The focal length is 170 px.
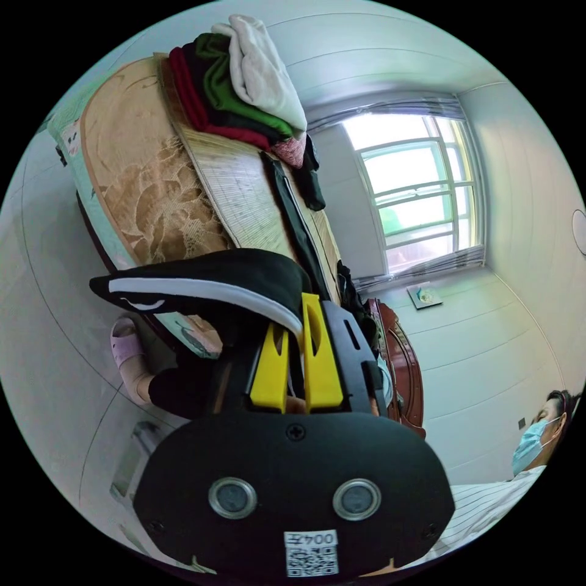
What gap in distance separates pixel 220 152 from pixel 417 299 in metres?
3.17

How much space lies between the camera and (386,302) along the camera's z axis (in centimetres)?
281.8

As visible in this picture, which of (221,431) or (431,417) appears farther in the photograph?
(431,417)

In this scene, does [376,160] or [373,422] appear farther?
[376,160]

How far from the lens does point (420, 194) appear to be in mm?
2033

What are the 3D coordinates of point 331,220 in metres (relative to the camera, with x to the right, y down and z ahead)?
(0.564, -1.263, 2.539)

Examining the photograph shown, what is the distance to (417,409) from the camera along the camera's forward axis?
4.488ft

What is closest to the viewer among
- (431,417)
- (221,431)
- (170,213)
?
(221,431)

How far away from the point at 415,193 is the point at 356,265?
5.374 ft

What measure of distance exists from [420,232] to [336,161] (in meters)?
1.83

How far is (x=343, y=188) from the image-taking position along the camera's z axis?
87.66 inches

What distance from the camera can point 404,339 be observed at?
6.893ft

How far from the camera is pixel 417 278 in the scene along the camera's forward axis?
2.70 metres

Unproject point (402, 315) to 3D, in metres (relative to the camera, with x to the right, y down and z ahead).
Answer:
(1.713, 0.250, 2.449)

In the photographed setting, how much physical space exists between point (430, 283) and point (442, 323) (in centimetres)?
95.0

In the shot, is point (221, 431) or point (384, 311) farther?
point (384, 311)

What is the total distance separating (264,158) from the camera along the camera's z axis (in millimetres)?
501

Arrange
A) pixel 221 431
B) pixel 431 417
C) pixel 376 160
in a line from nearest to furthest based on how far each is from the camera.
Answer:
pixel 221 431 → pixel 431 417 → pixel 376 160

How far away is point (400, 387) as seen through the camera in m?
1.65

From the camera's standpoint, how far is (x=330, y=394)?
0.06 metres

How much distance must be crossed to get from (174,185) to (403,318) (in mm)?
2943

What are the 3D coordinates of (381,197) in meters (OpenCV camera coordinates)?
(1.352, -1.612, 2.251)

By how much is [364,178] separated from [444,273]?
224.9cm
